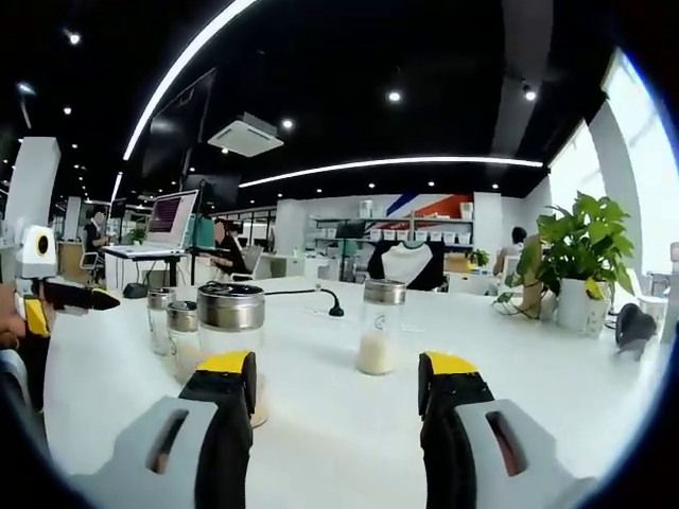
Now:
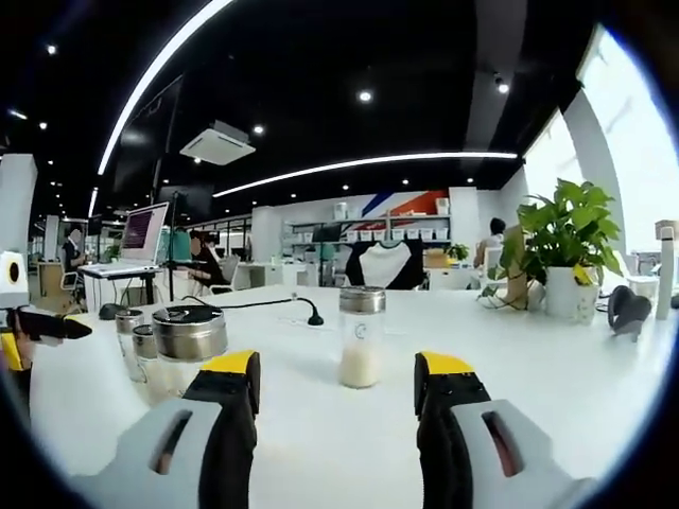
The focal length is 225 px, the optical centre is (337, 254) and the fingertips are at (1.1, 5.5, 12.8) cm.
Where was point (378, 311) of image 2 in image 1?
[398, 303]
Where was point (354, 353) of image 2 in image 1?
[373, 342]
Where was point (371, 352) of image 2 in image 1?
[388, 344]
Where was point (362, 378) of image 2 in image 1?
[378, 365]
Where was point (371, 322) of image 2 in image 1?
[391, 315]
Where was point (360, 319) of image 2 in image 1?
[381, 310]
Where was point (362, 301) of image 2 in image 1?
[384, 293]
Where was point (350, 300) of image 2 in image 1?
[373, 291]
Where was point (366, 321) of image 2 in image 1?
[386, 313]
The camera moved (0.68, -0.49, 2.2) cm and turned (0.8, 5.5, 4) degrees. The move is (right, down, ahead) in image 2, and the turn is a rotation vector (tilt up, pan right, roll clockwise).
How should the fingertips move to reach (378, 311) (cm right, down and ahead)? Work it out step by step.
Same point in image 1: (398, 303)
Lens distortion: small
Corrected for the turn = (398, 303) rotated by (-0.8, -5.5, -4) degrees = (379, 302)
Disparity in y = 302 - 311 = -9 px, too small to triangulate
Depth ≈ 23.7 cm
Right of the camera ≈ 4.5 cm
Down from the camera ≈ 6.2 cm
From the fingertips = (right, down, depth) - fingertips = (4.5, 6.2, 23.7) - (1.1, 5.5, 12.8) = (3.4, 0.7, 10.9) cm
Between the fingers? no
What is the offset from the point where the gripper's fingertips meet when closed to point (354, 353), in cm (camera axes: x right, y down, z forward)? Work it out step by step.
Same point in image 1: (373, 342)
Lens distortion: too large to triangulate
Depth ≈ 23.7 cm
Right of the camera ≈ 2.0 cm
Down from the camera ≈ 11.3 cm
From the fingertips = (right, down, depth) - fingertips = (2.0, 11.3, 23.7) - (1.1, 5.5, 12.8) = (0.9, 5.8, 10.9) cm
Between the fingers? no
